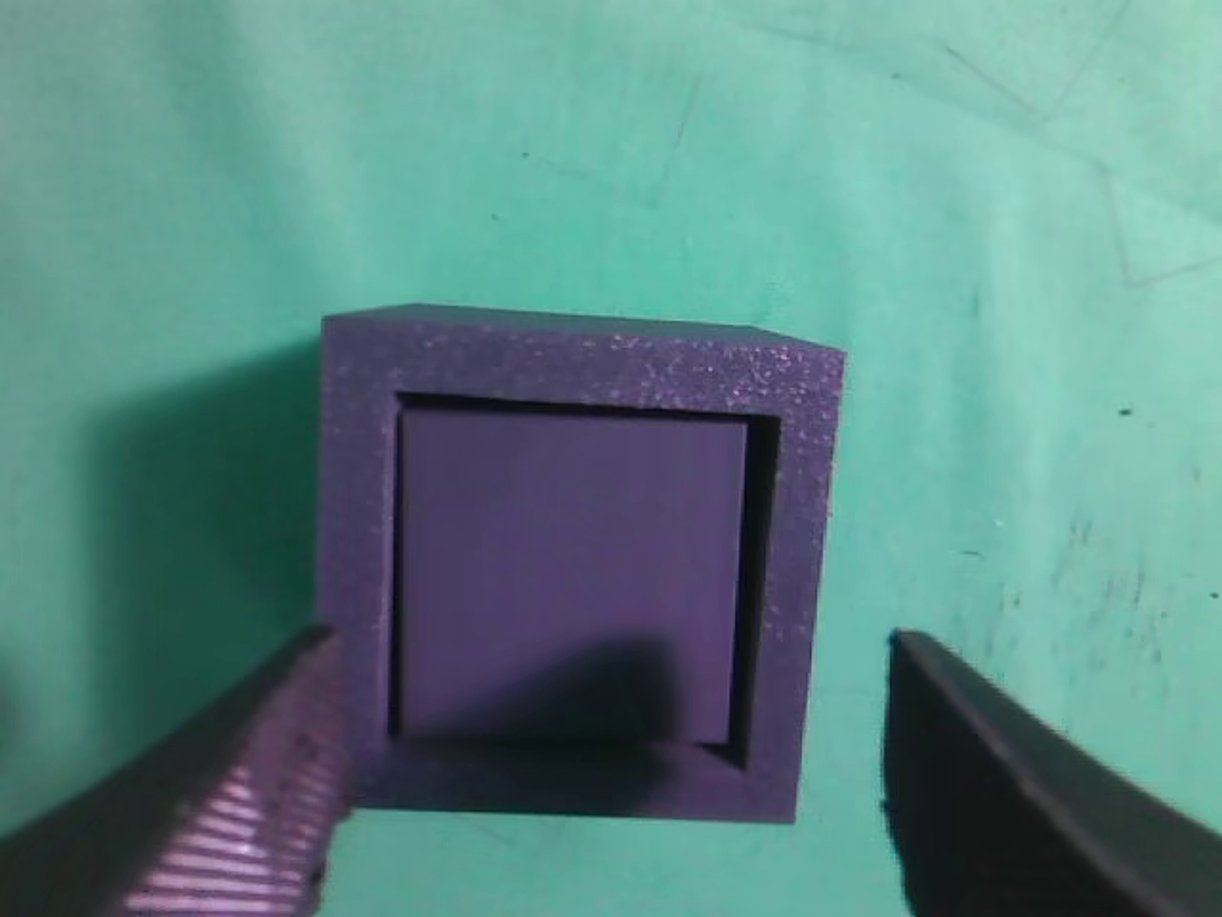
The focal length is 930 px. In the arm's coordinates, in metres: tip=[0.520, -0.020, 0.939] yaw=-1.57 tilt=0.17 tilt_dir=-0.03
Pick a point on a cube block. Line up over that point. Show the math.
Cube block: at (566, 574)
Going straight down, the gripper lands at: (601, 527)
Offset right in the image ≈ -0.006 m
Offset up in the image ≈ -0.008 m
Image right, in the arm's axes = (cos(yaw), sin(yaw)) = (cos(-1.57), sin(-1.57)) = (0.001, -1.000)
Image up, in the arm's axes = (-sin(yaw), cos(yaw)) = (1.000, 0.001)
Move = offset right * image right + offset up * image up = -0.006 * (0.001, -1.000) + (-0.008) * (1.000, 0.001) = (-0.008, 0.006) m
Goal = tip + move = (0.520, -0.020) + (-0.008, 0.006) = (0.512, -0.014) m
Length of the move = sqrt((-0.008)^2 + 0.006^2) = 0.010 m
Lined up already (within 0.02 m)? 0.010 < 0.02, so yes
